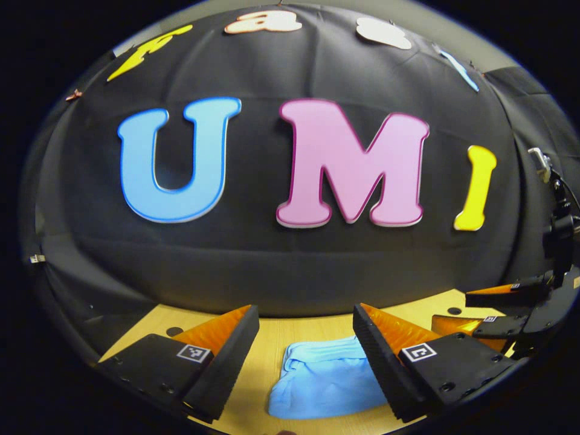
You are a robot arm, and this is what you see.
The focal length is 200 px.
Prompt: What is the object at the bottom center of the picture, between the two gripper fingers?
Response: It is a piece of light blue fabric that looks like a folded or crumpled garment.

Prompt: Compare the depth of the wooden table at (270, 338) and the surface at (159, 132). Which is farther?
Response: The wooden table at (270, 338)

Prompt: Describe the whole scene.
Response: A wide-angle view shows a gripper with two black and orange fingers over a light wooden table with a piece of blue fabric on it. Behind the table hangs a black cloth with large colorful letters spelling UMI, and more letters run along the top. Part of another black and orange device is visible on the right.

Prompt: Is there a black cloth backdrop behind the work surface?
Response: Yes, a black cloth backdrop hangs behind it.

